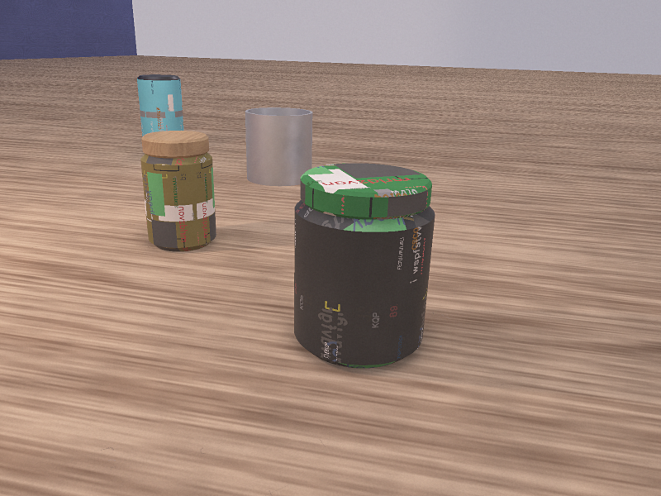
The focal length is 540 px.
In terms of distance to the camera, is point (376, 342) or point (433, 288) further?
point (433, 288)

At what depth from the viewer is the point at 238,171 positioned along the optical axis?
2.590 ft

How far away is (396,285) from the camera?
0.985 ft

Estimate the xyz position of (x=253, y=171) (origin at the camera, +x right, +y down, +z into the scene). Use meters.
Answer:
(-0.103, -0.102, 0.723)

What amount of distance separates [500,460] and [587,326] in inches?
6.57

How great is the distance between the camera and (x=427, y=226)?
11.92 inches

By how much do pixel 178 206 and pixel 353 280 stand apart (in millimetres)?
230

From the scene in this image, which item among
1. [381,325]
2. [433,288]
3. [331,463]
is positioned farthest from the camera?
[433,288]

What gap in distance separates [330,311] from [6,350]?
20.0cm

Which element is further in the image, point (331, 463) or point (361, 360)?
point (361, 360)

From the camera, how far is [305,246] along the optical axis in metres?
0.307

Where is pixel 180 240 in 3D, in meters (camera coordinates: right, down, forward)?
(-0.132, -0.006, 0.479)

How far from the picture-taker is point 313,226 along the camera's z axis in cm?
29.7

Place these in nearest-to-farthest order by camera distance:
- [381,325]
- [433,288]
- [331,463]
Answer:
[331,463], [381,325], [433,288]

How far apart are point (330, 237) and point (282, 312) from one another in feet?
0.366

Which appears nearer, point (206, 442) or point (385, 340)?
point (206, 442)

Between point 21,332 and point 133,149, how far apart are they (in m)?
0.630

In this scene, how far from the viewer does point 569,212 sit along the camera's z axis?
2.095ft

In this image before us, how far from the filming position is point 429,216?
30.8 cm

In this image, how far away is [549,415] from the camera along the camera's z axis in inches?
11.25

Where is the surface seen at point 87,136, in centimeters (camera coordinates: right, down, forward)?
(-45.8, -20.9, 102.2)

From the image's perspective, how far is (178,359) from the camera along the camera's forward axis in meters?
0.326

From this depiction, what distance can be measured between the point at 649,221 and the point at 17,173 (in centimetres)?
80.3
